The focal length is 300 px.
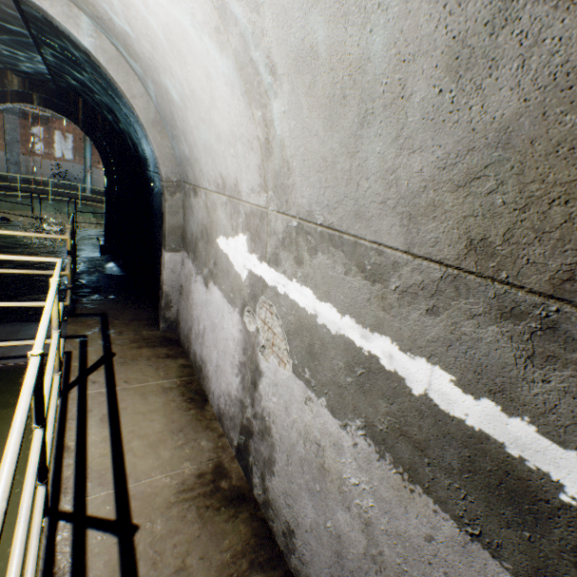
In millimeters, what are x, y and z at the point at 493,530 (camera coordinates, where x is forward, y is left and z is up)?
(1033, -702, -830)

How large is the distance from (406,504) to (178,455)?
2098mm

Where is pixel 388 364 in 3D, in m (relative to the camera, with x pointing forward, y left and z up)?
(1.34, -0.44, -0.34)

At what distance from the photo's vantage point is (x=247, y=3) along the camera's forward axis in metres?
1.37

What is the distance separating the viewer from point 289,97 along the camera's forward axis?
58.2 inches

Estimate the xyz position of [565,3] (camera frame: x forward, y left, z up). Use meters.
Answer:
(0.63, -0.56, 0.57)

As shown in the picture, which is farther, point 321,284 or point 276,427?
point 276,427

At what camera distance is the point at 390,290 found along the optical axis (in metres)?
1.29

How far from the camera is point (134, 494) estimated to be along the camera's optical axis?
227 cm

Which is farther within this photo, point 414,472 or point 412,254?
point 414,472

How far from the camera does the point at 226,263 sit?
9.61 feet

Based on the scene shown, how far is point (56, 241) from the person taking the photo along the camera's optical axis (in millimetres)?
11225

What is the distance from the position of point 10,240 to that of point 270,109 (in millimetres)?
12161

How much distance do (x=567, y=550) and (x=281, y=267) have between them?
1.71 meters

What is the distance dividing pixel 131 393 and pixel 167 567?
70.6 inches

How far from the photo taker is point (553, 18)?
65 centimetres

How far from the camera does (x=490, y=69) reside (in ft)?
2.55

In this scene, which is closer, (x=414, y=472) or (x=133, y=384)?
(x=414, y=472)

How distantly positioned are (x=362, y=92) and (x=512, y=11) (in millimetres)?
489

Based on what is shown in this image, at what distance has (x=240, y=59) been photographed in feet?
5.45

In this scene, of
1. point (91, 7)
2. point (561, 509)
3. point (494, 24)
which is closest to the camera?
point (494, 24)

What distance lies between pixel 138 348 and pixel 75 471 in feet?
6.26

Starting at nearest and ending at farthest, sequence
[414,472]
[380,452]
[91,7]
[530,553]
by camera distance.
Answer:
[530,553] → [414,472] → [380,452] → [91,7]
